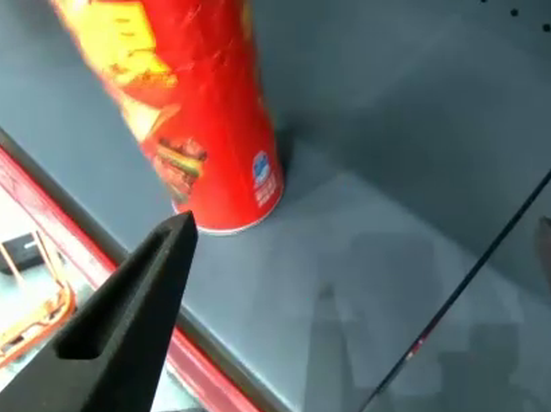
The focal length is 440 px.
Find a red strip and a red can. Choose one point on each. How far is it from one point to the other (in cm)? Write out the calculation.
Red strip: pixel (226, 403), depth ≈ 22.5 cm
Red can: pixel (167, 47), depth ≈ 14.4 cm
Gap across the image ≈ 14.8 cm
Depth gap = 22.5 - 14.4 = 8.1 cm
Distance = √(gap across the image² + depth gap²) = √(14.8² + 8.1²) = 16.9 cm
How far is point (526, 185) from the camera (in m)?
0.27
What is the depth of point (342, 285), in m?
0.24
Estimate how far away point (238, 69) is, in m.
0.17
